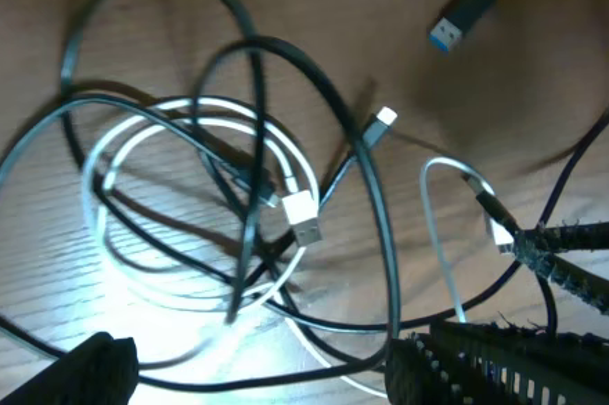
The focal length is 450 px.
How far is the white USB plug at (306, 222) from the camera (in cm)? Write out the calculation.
Actual size ≈ 2.9 cm
Endpoints: (295, 192), (314, 242)
Size in pixels = √((314 − 295)² + (242 − 192)²) = 53 px
Depth = focal length × actual size ÷ size in pixels = 450 × 2.9 ÷ 53 = 24.6 cm
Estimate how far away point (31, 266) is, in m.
0.211
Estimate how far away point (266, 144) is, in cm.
22.9
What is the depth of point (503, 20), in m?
0.252
